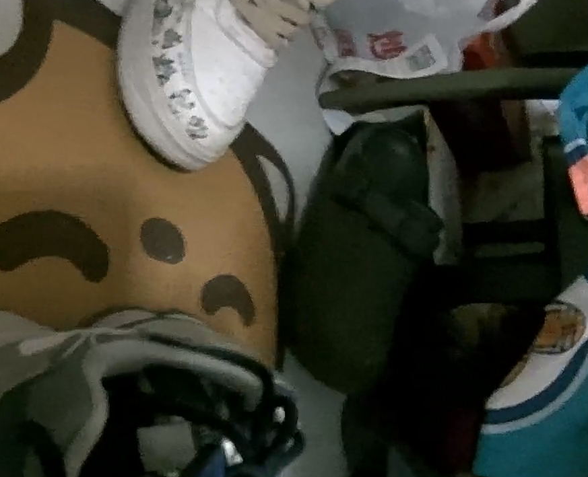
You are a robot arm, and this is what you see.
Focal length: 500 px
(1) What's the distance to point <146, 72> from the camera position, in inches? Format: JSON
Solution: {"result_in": 10.8}
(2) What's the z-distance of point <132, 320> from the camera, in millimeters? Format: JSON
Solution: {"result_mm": 260}
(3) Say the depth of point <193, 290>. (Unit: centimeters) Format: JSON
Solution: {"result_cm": 33.7}
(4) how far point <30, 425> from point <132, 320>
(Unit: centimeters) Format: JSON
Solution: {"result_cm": 15.3}
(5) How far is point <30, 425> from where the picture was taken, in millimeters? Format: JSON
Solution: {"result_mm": 107}
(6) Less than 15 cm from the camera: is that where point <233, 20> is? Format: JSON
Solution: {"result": false}
